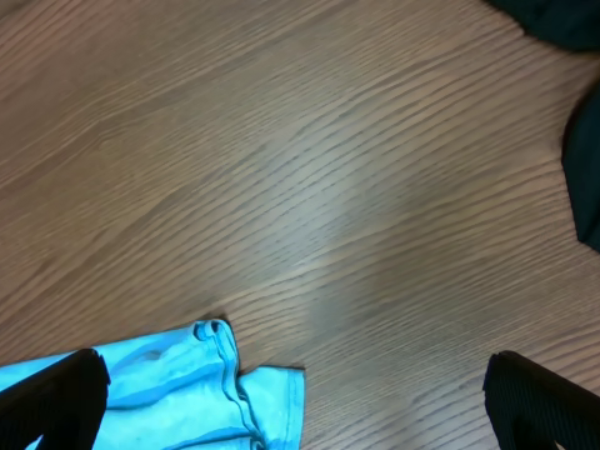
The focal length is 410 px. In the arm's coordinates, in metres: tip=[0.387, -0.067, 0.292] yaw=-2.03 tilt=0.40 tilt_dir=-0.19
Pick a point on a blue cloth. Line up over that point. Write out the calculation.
Blue cloth: at (183, 405)
Going straight down, the gripper lands at: (331, 245)
Offset right in the picture ≈ -0.147 m
Offset up in the picture ≈ -0.164 m
Picture right, in the arm's axes = (cos(yaw), sin(yaw)) = (cos(-2.03), sin(-2.03)) = (-0.443, -0.896)
Picture up, in the arm's axes = (-sin(yaw), cos(yaw)) = (0.896, -0.443)
Move = offset right · picture right + offset up · picture up = -0.147 · (-0.443, -0.896) + (-0.164) · (0.896, -0.443) = (-0.082, 0.204) m
New position = tip + move = (0.387, -0.067) + (-0.082, 0.204) = (0.305, 0.137) m
Length of the move = √((-0.082)² + 0.204²) = 0.220 m
Already lined up (within 0.02 m)? 0.220 ≥ 0.02, so no
